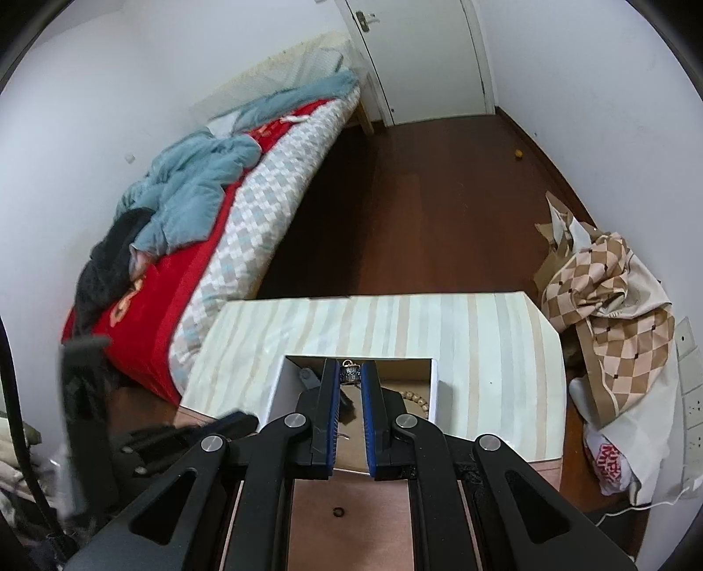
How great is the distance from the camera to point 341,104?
118.4cm

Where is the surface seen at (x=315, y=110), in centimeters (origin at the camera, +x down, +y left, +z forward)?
(-95.4, 17.6, 112.9)

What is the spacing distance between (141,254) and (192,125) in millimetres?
2055

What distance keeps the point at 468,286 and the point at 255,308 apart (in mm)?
689

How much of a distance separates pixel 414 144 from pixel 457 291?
1.20 meters

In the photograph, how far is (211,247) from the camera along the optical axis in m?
0.60

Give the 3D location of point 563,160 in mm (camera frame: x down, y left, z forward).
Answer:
(-629, -974, 825)

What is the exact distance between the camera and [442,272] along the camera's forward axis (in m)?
0.92

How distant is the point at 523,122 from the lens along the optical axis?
1141mm

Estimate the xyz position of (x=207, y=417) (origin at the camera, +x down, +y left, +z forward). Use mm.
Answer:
(195, 236, 374)

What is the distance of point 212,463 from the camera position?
0.05m

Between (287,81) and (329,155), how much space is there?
0.70 m

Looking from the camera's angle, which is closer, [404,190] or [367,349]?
[367,349]

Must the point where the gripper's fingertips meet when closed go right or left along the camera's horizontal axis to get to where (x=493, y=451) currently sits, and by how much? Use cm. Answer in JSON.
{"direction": "right", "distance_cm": 3.7}

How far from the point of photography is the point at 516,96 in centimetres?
106.3

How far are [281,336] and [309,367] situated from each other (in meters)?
0.12

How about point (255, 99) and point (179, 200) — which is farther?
point (255, 99)

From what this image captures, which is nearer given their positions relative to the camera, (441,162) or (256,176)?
(256,176)

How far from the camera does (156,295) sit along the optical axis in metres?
0.55

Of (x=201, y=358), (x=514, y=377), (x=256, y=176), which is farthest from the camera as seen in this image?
(x=256, y=176)

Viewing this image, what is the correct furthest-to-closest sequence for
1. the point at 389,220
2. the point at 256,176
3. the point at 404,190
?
the point at 404,190
the point at 389,220
the point at 256,176

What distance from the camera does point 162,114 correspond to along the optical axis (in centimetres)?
152.7

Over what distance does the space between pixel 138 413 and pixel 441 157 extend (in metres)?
2.17

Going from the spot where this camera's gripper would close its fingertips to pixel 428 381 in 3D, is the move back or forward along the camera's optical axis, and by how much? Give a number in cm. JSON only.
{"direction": "forward", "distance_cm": 17.2}

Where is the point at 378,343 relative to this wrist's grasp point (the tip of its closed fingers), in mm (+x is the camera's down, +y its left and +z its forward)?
(23, -36, 227)

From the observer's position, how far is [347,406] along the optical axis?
1.018ft

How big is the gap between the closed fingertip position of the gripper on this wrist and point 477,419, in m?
0.21
